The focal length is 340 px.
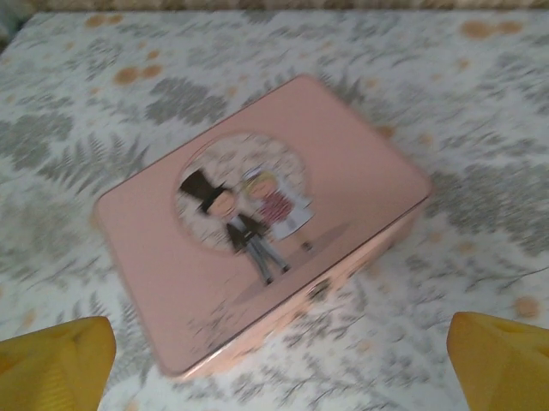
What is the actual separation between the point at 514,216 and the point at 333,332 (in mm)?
209

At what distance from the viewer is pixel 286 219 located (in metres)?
0.26

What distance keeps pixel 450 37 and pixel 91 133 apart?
19.95 inches

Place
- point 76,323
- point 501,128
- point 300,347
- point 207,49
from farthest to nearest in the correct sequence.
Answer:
point 207,49, point 501,128, point 300,347, point 76,323

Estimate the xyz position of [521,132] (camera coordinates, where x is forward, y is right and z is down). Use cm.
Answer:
(36.2, 26.8, -8.0)

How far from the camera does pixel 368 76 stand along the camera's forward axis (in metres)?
0.43

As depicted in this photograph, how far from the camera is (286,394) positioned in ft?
0.93

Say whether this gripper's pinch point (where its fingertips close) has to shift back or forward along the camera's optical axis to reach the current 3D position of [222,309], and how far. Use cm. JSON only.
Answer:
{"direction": "forward", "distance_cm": 14.4}

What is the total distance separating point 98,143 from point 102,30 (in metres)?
0.26

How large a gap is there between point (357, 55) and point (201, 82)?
22.0 centimetres

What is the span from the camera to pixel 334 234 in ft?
0.82

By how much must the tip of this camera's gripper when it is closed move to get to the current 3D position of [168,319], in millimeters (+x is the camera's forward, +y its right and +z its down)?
(146, -79, 47)

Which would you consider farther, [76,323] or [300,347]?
[300,347]

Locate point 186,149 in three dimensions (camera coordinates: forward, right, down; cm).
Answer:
(30.9, -8.3, -5.2)

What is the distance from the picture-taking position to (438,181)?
0.35 metres

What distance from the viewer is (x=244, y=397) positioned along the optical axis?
28.5cm

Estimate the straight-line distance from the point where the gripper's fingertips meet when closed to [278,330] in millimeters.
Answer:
216

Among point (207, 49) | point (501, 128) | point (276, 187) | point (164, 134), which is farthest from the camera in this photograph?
point (207, 49)

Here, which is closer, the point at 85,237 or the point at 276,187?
the point at 276,187

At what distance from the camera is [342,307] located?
307mm

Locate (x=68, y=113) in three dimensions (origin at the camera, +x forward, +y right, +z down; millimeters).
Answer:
(487, -307, -135)

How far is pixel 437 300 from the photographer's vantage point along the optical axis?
298mm

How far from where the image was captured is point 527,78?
1.294ft

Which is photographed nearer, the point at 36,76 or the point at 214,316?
the point at 214,316

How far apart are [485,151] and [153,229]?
0.35m

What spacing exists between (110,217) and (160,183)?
51 mm

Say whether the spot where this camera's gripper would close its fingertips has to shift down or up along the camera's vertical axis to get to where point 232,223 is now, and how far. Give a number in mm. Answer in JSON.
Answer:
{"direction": "up", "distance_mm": 21}
